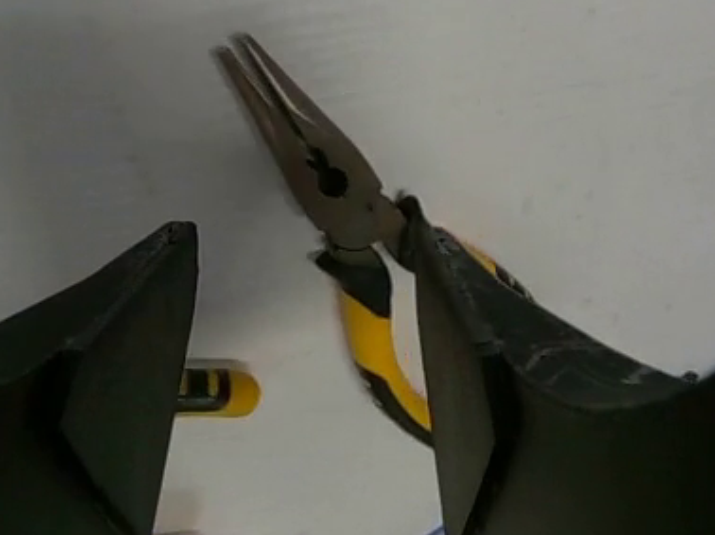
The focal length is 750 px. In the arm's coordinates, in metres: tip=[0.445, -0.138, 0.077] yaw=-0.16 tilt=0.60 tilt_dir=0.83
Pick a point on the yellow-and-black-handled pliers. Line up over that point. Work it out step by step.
Yellow-and-black-handled pliers: at (330, 174)
Where the gripper would land: (238, 147)
Offset right in the picture ≈ 0.024 m
Offset up in the picture ≈ -0.008 m
Picture right, in the arm's axes = (cos(yaw), sin(yaw)) = (cos(-0.16), sin(-0.16)) = (0.987, -0.159)
Picture up, in the arm's axes = (-sin(yaw), cos(yaw)) = (0.159, 0.987)
Move = offset right × picture right + offset up × picture up = 0.024 × (0.987, -0.159) + (-0.008) × (0.159, 0.987) = (0.022, -0.012) m
New position = tip + move = (0.445, -0.138) + (0.022, -0.012) = (0.467, -0.150) m
Distance to move = √(0.022² + (-0.012)²) = 0.025 m
Lined up before moving (within 0.02 m)? 0.025 ≥ 0.02, so no
